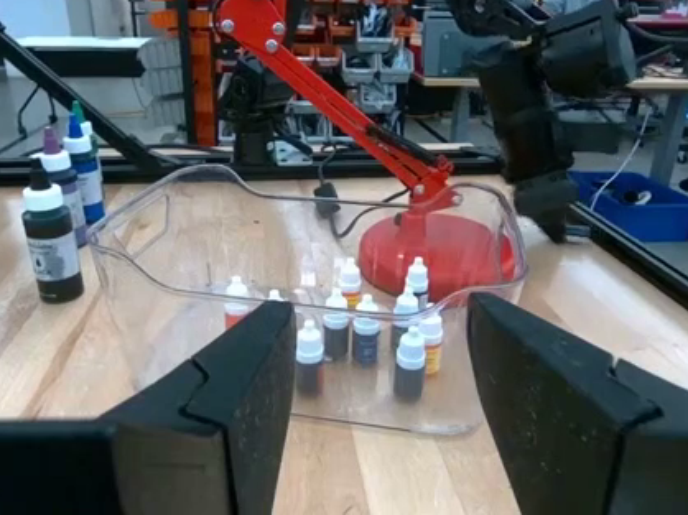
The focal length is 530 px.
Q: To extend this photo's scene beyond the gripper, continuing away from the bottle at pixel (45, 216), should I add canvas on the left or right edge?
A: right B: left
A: A
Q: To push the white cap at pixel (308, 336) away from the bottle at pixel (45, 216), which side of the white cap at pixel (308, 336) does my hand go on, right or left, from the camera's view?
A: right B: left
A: B
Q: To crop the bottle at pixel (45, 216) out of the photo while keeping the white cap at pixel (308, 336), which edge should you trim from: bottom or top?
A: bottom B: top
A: B
